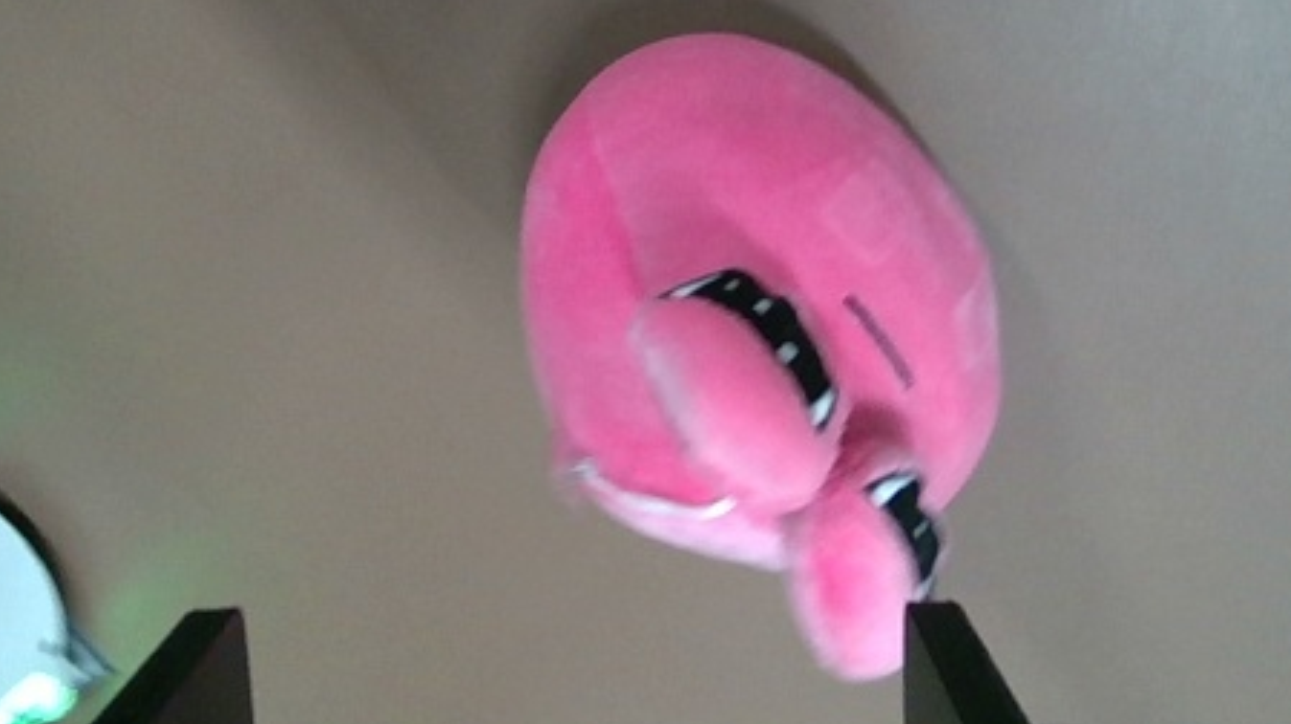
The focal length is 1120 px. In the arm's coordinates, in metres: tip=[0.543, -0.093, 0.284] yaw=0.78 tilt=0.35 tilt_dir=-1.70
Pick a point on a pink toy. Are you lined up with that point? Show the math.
Pink toy: pixel (763, 294)
Spot straight below the gripper: (715, 352)
Error right in the picture ≈ 0.006 m
Error up in the picture ≈ 0.003 m
Picture right, in the arm's axes = (cos(yaw), sin(yaw)) = (cos(0.78), sin(0.78)) = (0.711, 0.703)
Picture up, in the arm's axes = (-sin(yaw), cos(yaw)) = (-0.703, 0.711)
Move = error right · picture right + error up · picture up = 0.006 · (0.711, 0.703) + 0.003 · (-0.703, 0.711) = (0.002, 0.006) m
Goal = tip + move = (0.543, -0.093) + (0.002, 0.006) = (0.545, -0.087) m
Length of the move = √(0.002² + 0.006²) = 0.006 m
Lined up (within 0.02 m)? 0.006 < 0.02, so yes
